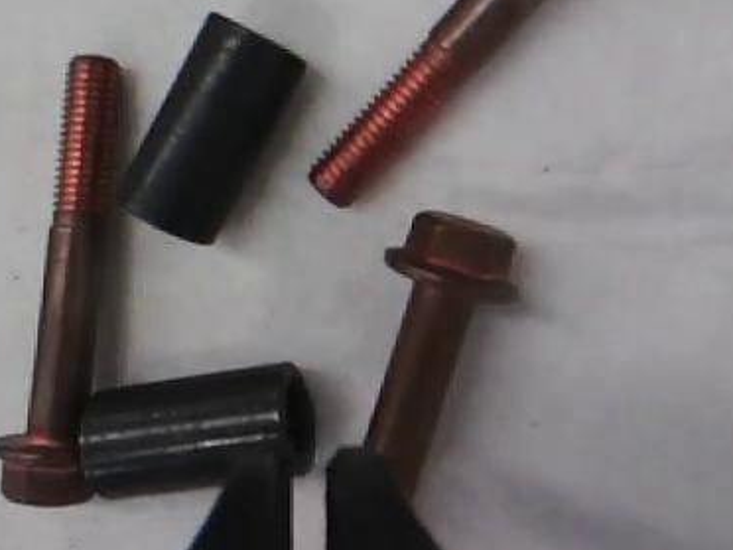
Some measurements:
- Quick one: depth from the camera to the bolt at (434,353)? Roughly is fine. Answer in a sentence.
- From the lens, the bolt at (434,353) is about 6 inches away.
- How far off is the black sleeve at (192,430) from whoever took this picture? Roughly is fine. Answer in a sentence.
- Measured from the camera, the black sleeve at (192,430) is 6 inches away.
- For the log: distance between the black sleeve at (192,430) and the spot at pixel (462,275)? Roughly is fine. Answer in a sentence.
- Between the black sleeve at (192,430) and the spot at pixel (462,275), the distance is 2 inches.
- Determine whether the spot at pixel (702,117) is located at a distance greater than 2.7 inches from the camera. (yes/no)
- yes
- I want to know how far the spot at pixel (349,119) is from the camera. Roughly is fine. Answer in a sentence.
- The spot at pixel (349,119) has a depth from the camera of 6 inches.
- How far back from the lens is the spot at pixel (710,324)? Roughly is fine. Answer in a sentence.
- The spot at pixel (710,324) has a depth from the camera of 6 inches.
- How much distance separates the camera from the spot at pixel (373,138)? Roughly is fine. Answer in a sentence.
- The distance from the camera to the spot at pixel (373,138) is 6 inches.
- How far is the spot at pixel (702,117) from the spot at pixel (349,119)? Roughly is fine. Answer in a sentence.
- The spot at pixel (349,119) lies at a distance from the spot at pixel (702,117) of about 2 inches.
